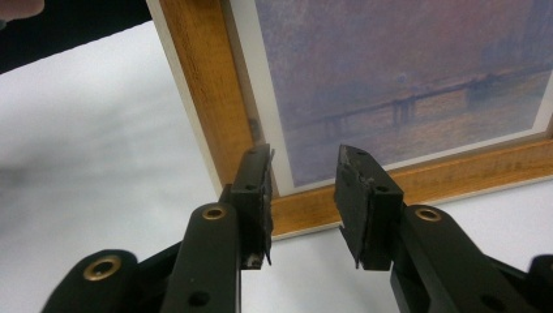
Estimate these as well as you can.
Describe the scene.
A picture in a wooden frame with a pale mat lies at an angle on a white surface. The picture is a hazy scene in purple and blue tones. Two black gripper fingers reach in from the bottom, and there is a dark area at the top left.
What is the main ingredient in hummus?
Chickpeas
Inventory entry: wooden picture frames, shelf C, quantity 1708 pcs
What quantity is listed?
The listed quantity is 1708 pcs.
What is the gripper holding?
Nothing that can be seen
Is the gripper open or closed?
The gripper is open, with a gap between its fingers.
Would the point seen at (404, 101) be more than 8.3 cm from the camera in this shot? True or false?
True.
